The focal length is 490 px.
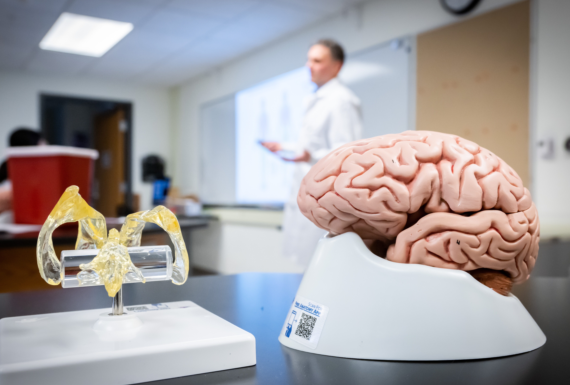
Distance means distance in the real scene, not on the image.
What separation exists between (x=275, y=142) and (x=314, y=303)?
6.56 ft

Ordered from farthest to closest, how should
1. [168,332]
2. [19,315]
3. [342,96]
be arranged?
[342,96]
[19,315]
[168,332]

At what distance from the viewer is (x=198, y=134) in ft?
22.9

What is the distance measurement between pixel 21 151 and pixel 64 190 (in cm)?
24

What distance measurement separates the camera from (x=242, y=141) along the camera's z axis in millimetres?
6008

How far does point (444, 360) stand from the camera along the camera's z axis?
1.84 feet

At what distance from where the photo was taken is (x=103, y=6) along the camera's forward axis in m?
4.29

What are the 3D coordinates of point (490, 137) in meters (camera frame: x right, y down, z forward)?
(1.35, -0.36, 3.23)

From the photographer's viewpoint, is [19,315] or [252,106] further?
[252,106]

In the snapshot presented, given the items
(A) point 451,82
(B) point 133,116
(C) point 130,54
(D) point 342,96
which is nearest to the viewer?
(D) point 342,96

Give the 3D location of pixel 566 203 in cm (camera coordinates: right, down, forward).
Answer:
(164, 6, 286)

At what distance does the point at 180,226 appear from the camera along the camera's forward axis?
2.13 metres

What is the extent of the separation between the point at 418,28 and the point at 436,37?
22cm

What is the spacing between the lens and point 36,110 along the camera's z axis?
656cm

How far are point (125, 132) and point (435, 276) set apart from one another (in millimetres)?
7346

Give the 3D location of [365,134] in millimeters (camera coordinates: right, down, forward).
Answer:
(656, -473, 4024)

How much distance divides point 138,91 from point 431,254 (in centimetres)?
743

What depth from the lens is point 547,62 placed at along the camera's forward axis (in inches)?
116

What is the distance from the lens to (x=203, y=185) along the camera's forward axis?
693 cm

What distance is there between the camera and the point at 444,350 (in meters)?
0.56

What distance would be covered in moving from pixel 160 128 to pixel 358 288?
7404 mm

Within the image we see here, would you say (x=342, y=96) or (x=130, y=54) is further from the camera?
(x=130, y=54)

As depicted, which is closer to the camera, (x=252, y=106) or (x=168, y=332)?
(x=168, y=332)
